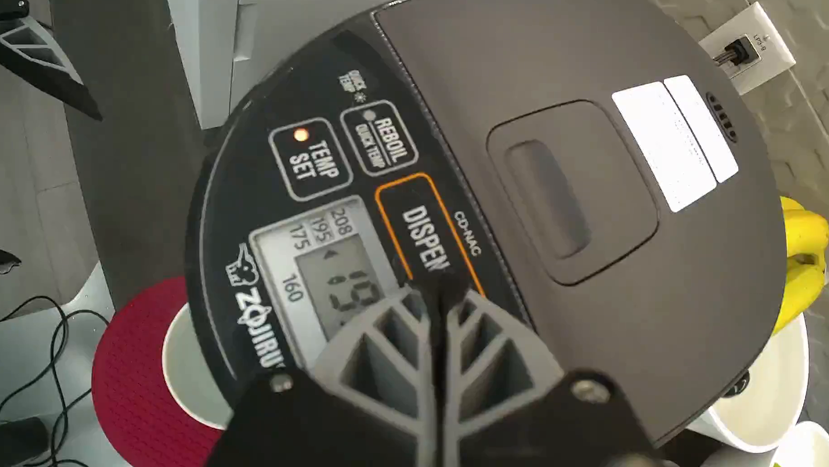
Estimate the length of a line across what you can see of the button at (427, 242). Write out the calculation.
Real span ≈ 1.8 cm
Endpoints: (399, 256), (455, 230)
Apparent span = sqrt((455 - 399)^2 + (256 - 230)^2) = 62 px
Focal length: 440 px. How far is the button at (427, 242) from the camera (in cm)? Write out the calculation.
Depth = focal length * real span / apparent span = 440 * 1.8 / 62 = 12.8 cm
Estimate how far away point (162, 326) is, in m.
0.351
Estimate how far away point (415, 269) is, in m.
0.122
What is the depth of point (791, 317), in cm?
33.6
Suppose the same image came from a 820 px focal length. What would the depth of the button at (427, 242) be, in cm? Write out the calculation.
Depth = focal length * real span / apparent span = 820 * 1.8 / 62 = 23.8 cm
